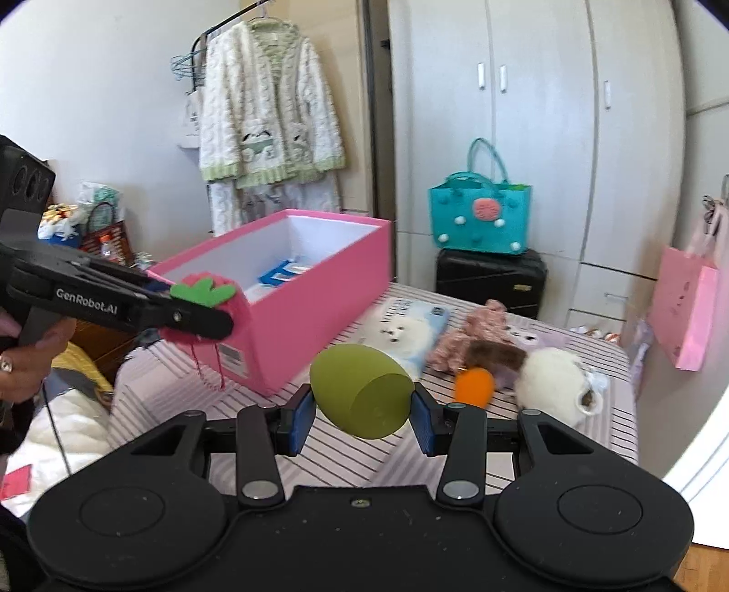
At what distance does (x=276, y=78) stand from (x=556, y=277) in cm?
122.7

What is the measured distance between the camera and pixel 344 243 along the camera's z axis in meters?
0.540

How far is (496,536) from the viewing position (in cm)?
4.4

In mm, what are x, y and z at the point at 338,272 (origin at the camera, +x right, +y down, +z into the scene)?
(-24, -51, 393)

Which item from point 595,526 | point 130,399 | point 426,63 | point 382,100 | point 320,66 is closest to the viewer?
point 595,526

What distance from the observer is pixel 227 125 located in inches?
35.27

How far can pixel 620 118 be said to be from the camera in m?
0.692

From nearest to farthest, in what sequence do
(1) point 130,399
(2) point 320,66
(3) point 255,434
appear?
1. (3) point 255,434
2. (1) point 130,399
3. (2) point 320,66

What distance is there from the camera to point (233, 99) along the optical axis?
2.895ft

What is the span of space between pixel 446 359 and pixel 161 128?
63.77 inches

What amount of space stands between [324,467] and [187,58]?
61.65 inches

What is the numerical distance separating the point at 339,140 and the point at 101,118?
1.067m

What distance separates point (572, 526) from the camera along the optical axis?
40 millimetres

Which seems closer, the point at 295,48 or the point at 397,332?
the point at 397,332

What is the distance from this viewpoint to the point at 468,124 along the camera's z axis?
95.6cm

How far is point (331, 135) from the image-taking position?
116.1cm

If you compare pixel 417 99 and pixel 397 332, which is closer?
pixel 397 332

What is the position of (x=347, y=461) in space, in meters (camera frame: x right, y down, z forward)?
(-0.010, 0.123, 0.272)

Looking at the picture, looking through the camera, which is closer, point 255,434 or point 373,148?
point 255,434

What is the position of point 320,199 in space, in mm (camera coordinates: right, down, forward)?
(-162, -495, 1375)

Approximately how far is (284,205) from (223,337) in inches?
58.19

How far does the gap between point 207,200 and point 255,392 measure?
60.83 inches

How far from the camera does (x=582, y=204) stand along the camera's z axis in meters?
0.901
